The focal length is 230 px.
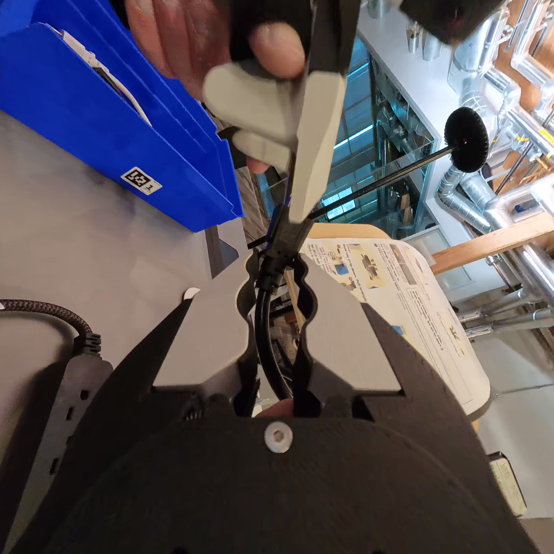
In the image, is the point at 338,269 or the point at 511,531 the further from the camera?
the point at 338,269

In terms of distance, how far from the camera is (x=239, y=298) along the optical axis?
9.5 centimetres

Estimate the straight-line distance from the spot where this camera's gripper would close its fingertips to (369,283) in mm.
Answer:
252

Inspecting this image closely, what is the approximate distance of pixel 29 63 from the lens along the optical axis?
189 mm

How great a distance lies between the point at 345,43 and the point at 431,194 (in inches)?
178.93

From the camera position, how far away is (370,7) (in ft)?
11.701

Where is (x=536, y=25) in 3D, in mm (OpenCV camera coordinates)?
(2208, -2134, 1975)

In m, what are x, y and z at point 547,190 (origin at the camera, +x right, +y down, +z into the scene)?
(2.249, -0.722, 1.930)

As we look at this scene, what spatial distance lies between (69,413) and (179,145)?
476mm

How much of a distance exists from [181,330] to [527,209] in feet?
12.279

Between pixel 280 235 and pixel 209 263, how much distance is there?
1.108 feet

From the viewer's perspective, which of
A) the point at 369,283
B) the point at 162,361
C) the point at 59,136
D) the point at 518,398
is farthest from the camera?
the point at 518,398

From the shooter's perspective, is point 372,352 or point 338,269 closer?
point 372,352

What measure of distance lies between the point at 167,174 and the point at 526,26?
3.470 metres

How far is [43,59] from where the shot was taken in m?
0.188

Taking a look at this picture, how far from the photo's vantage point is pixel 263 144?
0.163 meters

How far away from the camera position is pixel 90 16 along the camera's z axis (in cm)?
30.1

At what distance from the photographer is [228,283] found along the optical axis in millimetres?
103

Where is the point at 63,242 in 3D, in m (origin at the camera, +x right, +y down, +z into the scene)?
(-0.206, -0.033, 0.225)

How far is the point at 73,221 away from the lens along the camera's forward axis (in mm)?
241

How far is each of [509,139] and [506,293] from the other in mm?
2056

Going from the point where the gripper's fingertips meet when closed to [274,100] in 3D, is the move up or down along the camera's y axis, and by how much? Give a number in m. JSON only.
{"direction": "up", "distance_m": 0.060}

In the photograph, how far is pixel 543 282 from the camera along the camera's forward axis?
2159 millimetres

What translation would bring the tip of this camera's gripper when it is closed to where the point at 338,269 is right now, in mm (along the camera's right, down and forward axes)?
(93, 4, 199)

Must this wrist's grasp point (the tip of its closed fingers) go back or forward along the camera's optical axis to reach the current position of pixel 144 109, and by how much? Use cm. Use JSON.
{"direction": "forward", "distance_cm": 25.0}

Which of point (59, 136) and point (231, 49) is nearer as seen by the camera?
point (231, 49)

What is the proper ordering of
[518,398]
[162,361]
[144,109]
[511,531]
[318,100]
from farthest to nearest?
[518,398] > [144,109] > [318,100] > [162,361] > [511,531]
